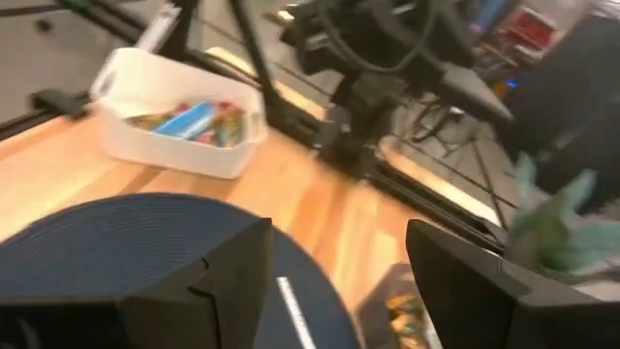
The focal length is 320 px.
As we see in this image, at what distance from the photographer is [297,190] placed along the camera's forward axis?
19.62 inches

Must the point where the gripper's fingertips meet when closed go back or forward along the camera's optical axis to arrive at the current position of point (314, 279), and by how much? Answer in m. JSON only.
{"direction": "forward", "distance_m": 0.281}

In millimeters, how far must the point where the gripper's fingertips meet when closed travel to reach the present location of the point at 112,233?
301

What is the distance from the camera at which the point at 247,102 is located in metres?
0.497

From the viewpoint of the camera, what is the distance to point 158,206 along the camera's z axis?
36.4 cm

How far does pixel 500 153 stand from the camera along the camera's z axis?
3.824m

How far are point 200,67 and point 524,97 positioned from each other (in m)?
4.090

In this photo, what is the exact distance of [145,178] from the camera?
38.5cm

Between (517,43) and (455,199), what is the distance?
3970 millimetres

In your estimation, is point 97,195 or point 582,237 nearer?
point 97,195

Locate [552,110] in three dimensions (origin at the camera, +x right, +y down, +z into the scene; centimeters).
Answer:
(255.9, -71.2, 330.2)

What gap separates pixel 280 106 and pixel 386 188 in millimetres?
252

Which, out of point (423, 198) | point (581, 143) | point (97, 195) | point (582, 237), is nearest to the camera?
point (97, 195)

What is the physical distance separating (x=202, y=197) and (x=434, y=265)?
0.359m

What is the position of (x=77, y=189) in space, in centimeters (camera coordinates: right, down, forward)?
(-25.1, 1.3, 33.7)

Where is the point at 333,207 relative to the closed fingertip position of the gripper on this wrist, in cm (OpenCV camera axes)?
(2.6, 3.1, 39.8)

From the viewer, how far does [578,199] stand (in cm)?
39.0

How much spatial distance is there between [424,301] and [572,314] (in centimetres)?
4.9

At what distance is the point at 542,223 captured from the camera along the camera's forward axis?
358 mm

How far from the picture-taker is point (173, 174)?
0.409 metres

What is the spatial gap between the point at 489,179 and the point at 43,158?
3556mm

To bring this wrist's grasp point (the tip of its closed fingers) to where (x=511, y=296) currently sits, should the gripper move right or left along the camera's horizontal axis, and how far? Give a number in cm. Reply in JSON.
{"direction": "right", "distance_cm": 2.7}

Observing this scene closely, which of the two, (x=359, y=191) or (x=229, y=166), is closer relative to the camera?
(x=229, y=166)

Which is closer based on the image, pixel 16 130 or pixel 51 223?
pixel 51 223

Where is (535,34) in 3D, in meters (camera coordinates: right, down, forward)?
(2.523, -1.606, 3.508)

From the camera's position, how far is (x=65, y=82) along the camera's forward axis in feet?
5.292

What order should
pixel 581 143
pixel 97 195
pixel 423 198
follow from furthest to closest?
pixel 581 143
pixel 423 198
pixel 97 195
